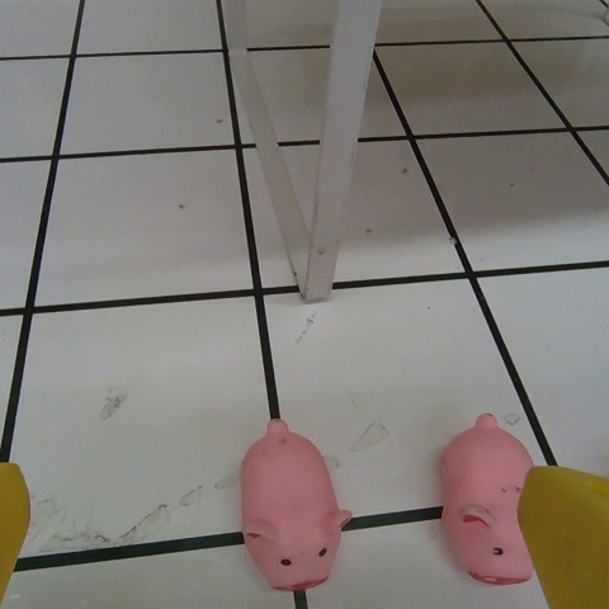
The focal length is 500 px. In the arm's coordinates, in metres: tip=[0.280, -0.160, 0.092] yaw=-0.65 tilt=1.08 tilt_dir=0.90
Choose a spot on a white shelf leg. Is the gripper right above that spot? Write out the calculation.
White shelf leg: at (326, 190)
Spot straight below the gripper: (260, 551)
Error right in the picture ~ 0.019 m
Error up in the picture ~ 0.102 m
Picture right, in the arm's axes = (cos(yaw), sin(yaw)) = (cos(-0.65), sin(-0.65)) = (0.796, -0.605)
Picture up, in the arm's axes = (-sin(yaw), cos(yaw)) = (0.605, 0.796)
Move = error right * picture right + error up * picture up = 0.019 * (0.796, -0.605) + 0.102 * (0.605, 0.796) = (0.077, 0.070) m
Target = tip + move = (0.280, -0.160) + (0.077, 0.070) = (0.357, -0.090) m
Length of the move = sqrt(0.077**2 + 0.070**2) = 0.104 m
Lined up (within 0.02 m)? 0.104 >= 0.02, so no
